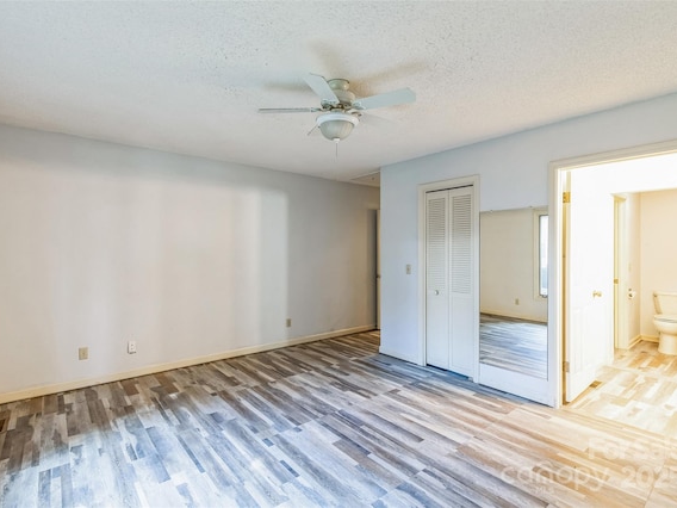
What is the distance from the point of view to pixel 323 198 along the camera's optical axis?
213 inches

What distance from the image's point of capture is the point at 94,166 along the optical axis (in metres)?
3.48

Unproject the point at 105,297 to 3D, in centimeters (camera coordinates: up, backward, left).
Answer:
(-45, -354, 241)

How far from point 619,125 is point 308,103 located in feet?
7.88

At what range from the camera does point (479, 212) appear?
144 inches

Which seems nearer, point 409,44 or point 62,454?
point 409,44

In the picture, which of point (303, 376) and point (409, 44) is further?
point (303, 376)

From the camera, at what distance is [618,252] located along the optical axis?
4555 mm

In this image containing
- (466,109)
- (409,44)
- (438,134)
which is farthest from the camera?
(438,134)

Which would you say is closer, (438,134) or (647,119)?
(647,119)

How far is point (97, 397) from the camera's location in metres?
3.18

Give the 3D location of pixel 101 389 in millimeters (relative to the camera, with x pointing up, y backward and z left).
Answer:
(-1333, -3375, 2335)

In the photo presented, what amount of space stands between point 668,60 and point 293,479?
129 inches

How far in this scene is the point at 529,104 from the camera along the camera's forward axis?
2685 millimetres

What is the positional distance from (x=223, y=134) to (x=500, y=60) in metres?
2.41

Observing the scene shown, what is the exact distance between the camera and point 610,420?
9.32ft

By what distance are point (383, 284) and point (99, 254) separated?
3.31m

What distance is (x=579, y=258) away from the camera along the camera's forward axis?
11.0ft

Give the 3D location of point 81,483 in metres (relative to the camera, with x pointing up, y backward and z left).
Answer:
(-1.35, -2.01, 1.51)

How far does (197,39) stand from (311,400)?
2867mm

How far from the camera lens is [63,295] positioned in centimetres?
331

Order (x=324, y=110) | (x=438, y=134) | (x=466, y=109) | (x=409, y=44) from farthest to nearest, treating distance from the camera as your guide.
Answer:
(x=438, y=134)
(x=466, y=109)
(x=324, y=110)
(x=409, y=44)

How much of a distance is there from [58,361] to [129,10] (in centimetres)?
324
